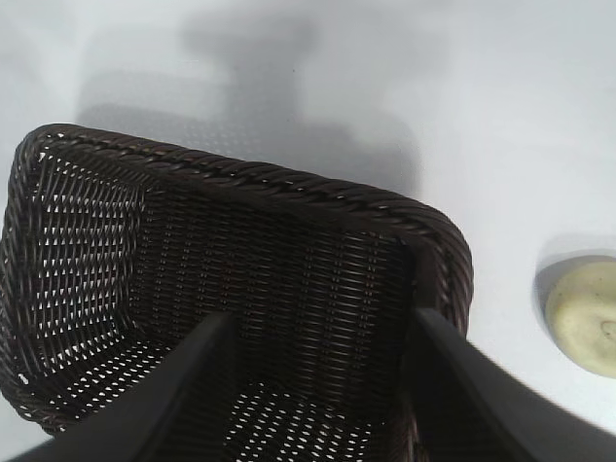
Which is nearer in depth, the spot at pixel [204, 180] or the spot at pixel [23, 273]?
Answer: spot at pixel [204, 180]
Tell me the distance from the viewpoint to the spot at pixel [525, 310]. In meters, please. Roughly is fine.
Answer: 0.30
Please tell me the depth of the spot at pixel [222, 272] as seen from the camera. In meters, please. Roughly is fine.
Answer: 0.37
